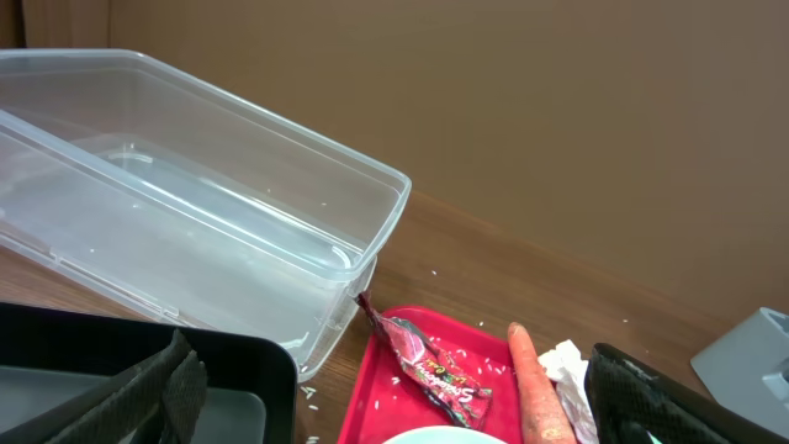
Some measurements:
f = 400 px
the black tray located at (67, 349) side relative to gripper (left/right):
left
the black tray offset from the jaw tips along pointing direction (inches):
3.7
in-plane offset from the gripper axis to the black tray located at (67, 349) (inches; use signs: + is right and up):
(-7.1, -3.4)
